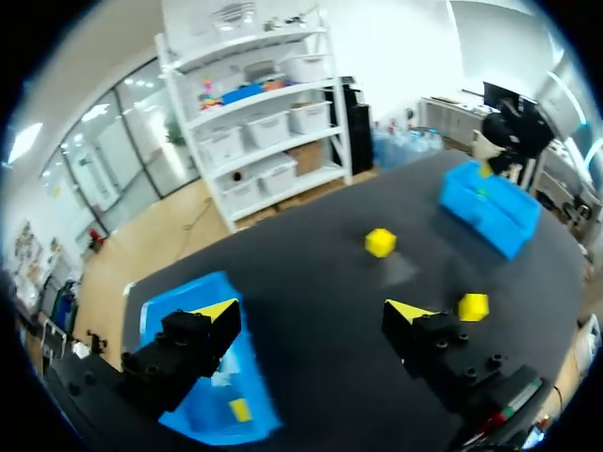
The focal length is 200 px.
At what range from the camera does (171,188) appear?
8.352ft

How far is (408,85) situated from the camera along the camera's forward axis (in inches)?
69.27

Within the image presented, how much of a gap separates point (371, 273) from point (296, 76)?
144.4cm

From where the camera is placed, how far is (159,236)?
1.755 metres

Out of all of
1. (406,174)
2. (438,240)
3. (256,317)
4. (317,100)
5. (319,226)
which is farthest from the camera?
(317,100)

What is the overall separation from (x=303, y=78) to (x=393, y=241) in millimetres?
1362

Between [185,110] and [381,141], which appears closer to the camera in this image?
[185,110]

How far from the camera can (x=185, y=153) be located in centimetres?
233.5

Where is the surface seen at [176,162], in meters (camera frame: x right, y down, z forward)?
(-2.007, -1.018, 2.352)

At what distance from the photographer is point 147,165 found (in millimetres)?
2153

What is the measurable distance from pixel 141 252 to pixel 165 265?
0.629 m

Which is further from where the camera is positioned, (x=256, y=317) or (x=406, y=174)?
(x=406, y=174)

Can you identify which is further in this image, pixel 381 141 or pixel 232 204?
pixel 381 141

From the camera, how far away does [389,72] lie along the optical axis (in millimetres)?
1607

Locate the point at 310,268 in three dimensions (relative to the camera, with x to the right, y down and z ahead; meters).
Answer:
(0.000, 0.064, 0.325)

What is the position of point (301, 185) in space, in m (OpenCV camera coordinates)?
(-0.073, -0.376, 1.618)

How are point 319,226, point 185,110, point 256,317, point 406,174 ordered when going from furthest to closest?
1. point 185,110
2. point 406,174
3. point 319,226
4. point 256,317

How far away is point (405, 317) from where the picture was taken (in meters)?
0.079

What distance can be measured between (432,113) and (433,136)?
1127mm

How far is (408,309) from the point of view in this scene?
0.287 feet

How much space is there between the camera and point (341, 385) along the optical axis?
0.186 meters

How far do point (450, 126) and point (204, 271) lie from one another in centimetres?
300.3

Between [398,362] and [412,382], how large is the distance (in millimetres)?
37
